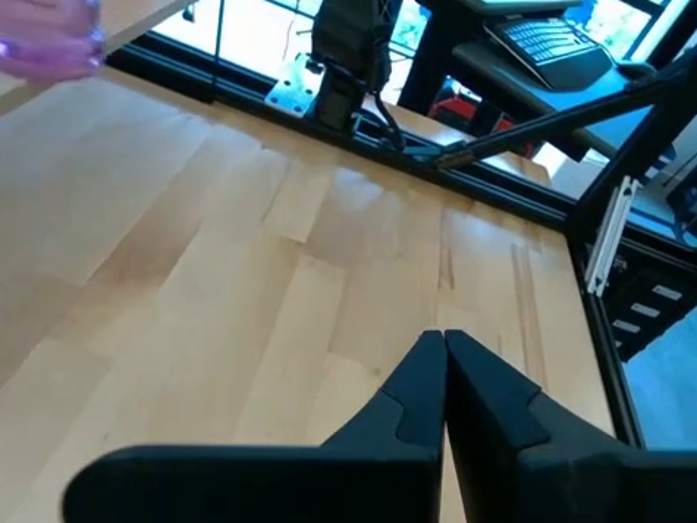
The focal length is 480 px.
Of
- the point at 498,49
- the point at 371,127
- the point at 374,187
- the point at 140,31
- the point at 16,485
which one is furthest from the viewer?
the point at 498,49

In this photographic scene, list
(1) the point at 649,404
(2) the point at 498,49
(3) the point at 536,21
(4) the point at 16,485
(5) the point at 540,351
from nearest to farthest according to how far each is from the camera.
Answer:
1. (4) the point at 16,485
2. (5) the point at 540,351
3. (2) the point at 498,49
4. (3) the point at 536,21
5. (1) the point at 649,404

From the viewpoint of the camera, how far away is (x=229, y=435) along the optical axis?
322 millimetres

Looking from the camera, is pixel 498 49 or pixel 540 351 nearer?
pixel 540 351

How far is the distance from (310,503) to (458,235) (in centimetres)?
53.8

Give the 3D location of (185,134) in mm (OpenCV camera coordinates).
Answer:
(-173, -136, 530)

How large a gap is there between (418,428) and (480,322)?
1.398ft

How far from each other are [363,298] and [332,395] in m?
0.106

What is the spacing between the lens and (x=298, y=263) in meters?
0.449

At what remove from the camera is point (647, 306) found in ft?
2.218

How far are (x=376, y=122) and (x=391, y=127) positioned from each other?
2.3cm

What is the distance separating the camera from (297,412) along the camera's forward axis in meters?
0.346

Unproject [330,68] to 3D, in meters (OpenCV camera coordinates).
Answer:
(-0.019, -0.222, 0.552)

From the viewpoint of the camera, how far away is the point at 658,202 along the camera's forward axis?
9.919ft

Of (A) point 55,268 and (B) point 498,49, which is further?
(B) point 498,49

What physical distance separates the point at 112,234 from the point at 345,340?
0.211m

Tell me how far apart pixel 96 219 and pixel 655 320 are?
0.752 m

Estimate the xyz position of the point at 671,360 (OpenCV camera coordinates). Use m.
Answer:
(1.414, 0.435, 1.934)

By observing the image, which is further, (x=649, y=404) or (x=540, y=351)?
(x=649, y=404)

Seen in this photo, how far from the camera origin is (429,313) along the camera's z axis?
455 mm

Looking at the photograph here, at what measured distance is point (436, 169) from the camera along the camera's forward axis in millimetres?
606

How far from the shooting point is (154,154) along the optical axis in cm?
49.4

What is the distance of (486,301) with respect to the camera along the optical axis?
0.491m
